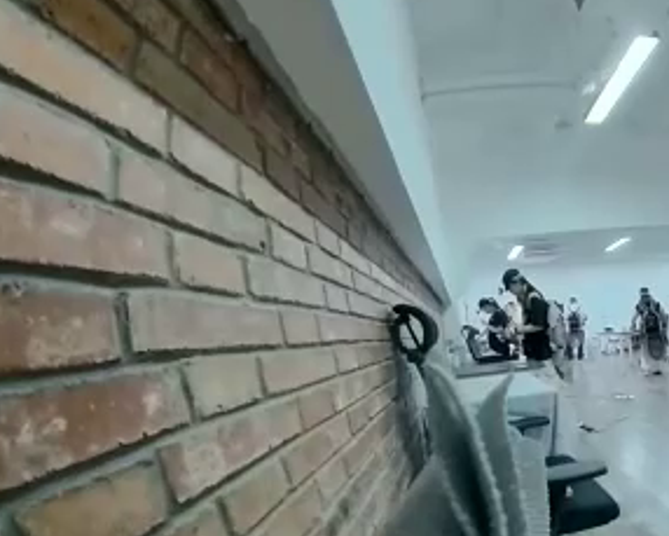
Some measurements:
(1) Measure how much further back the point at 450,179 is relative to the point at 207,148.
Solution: around 3290 mm
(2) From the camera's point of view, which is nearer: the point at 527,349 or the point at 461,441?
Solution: the point at 461,441
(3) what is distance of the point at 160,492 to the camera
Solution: around 239 mm
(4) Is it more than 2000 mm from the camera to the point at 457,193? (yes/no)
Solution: yes
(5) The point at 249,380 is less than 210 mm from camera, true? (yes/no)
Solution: no
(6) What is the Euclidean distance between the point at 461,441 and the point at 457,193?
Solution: around 3948 mm
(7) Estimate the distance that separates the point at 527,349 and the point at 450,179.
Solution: around 1967 mm
